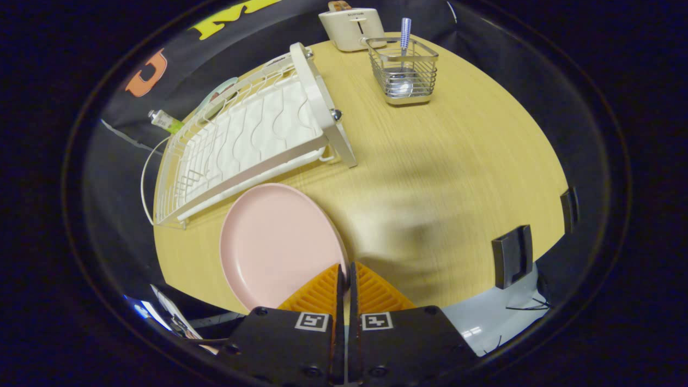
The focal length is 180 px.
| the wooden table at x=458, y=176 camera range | 6.2 inches |
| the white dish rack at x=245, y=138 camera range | 10.4 inches |
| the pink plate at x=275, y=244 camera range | 6.9 inches |
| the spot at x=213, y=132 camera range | 12.4 inches |
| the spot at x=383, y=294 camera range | 3.5 inches |
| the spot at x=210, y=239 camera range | 8.4 inches |
